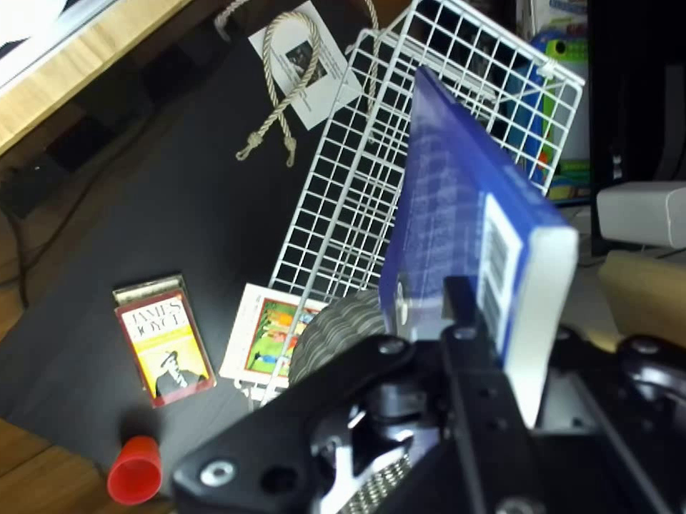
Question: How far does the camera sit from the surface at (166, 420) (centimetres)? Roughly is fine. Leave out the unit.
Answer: 94

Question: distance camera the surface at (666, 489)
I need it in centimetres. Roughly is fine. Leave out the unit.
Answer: 7

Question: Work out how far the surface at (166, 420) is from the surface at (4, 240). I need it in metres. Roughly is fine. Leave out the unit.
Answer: 0.63

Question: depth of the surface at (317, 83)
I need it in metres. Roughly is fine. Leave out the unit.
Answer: 0.94

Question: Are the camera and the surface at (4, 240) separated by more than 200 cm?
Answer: No.

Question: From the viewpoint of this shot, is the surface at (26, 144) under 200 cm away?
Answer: Yes.

